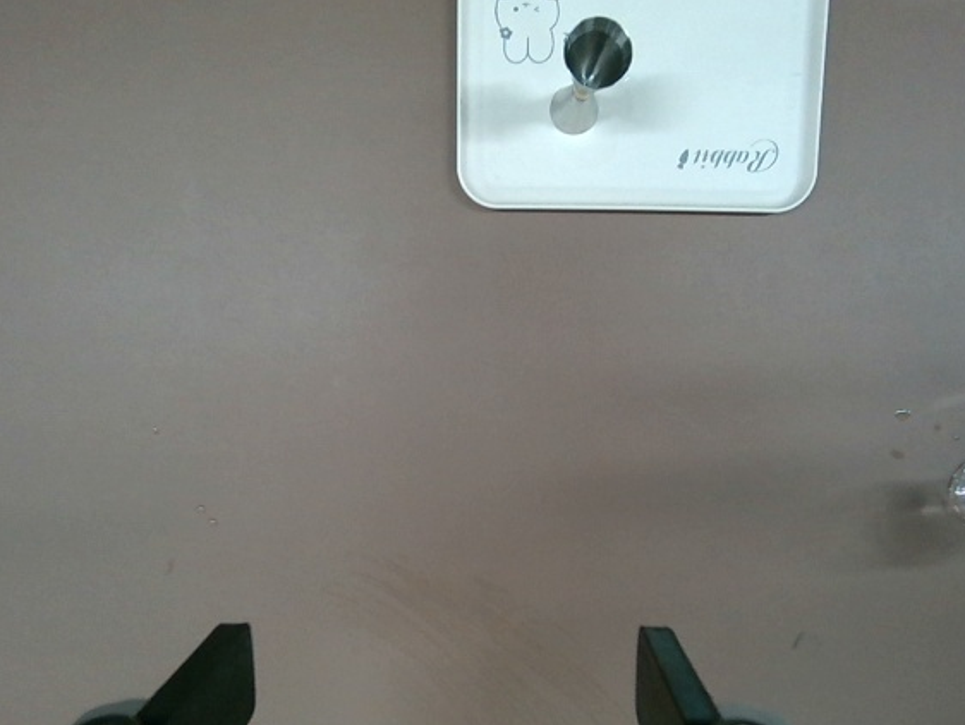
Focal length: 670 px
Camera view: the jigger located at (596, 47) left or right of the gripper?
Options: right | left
right
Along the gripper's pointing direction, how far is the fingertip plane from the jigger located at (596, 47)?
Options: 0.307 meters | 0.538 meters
0.307 meters
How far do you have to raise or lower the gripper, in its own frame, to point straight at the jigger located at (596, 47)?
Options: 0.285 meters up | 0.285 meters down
0.285 meters up
